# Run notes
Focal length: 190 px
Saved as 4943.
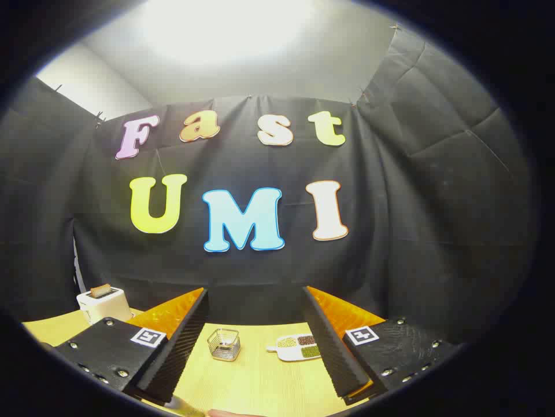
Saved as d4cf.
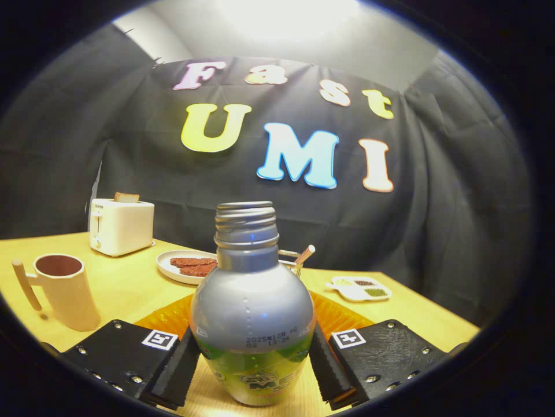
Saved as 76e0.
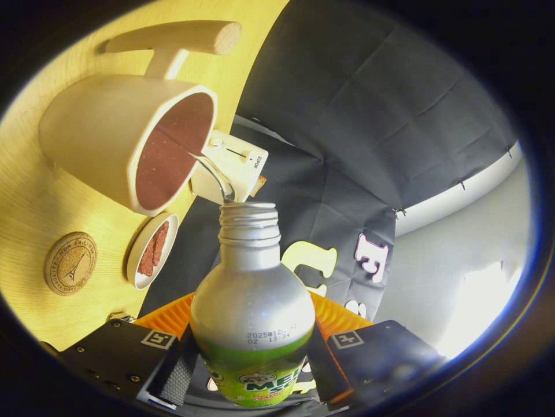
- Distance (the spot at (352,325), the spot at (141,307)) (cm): 71
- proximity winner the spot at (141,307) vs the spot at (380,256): spot at (141,307)
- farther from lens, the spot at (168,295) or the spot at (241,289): spot at (168,295)
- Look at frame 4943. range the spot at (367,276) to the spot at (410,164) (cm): 59
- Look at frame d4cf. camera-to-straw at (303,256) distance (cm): 35
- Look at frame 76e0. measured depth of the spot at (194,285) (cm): 58
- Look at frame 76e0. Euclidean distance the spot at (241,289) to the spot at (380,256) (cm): 136
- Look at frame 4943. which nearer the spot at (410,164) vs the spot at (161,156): spot at (410,164)
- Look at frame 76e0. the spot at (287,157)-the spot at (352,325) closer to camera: spot at (352,325)
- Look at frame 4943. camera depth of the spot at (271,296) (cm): 72
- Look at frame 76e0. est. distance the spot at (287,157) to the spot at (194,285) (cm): 85
